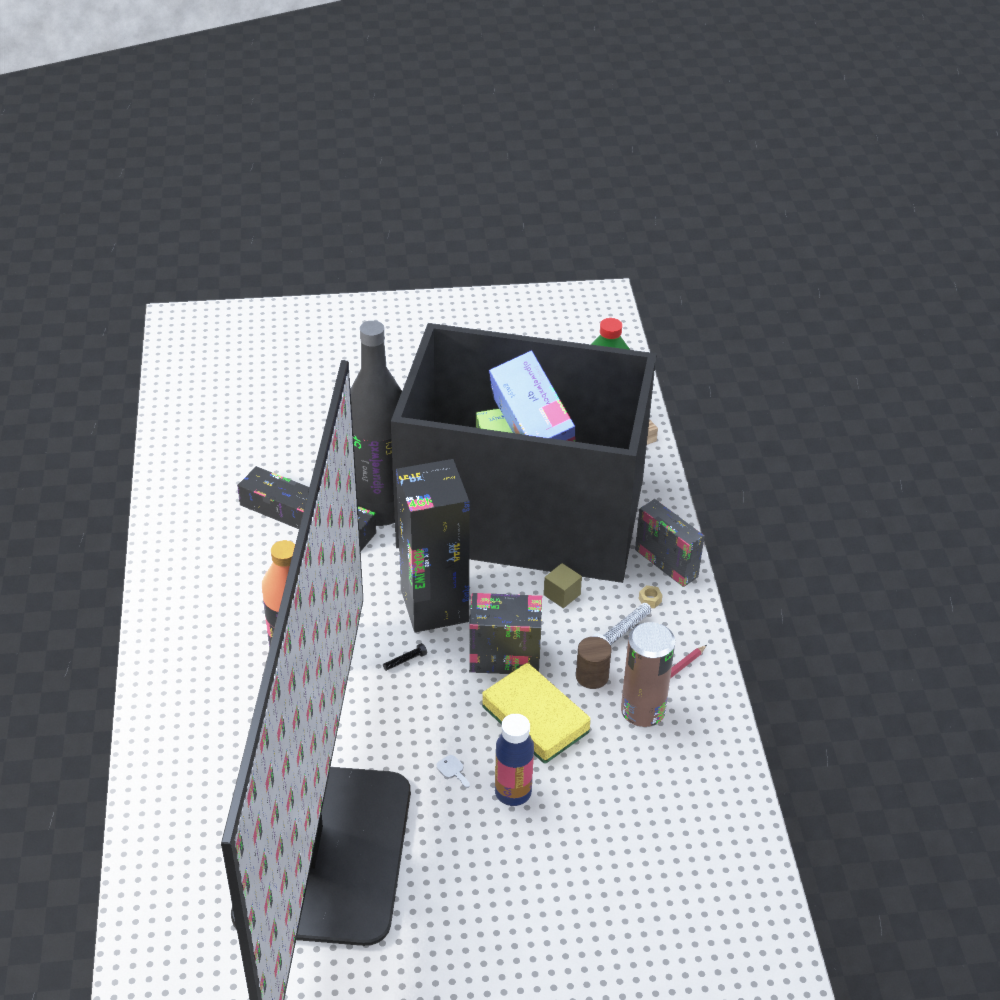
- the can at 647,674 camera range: 181 centimetres
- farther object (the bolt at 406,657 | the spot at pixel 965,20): the spot at pixel 965,20
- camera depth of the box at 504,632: 188 centimetres
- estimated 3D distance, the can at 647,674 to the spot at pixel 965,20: 340 centimetres
